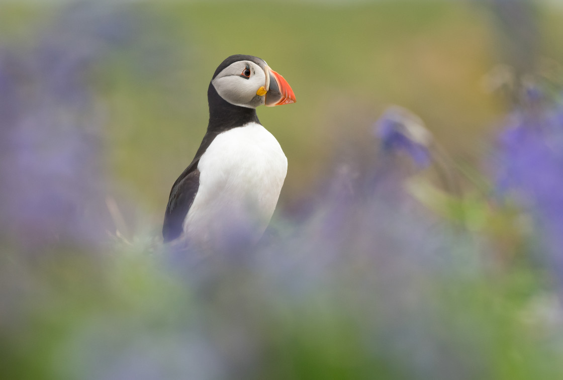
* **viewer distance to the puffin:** 68.6 centimeters
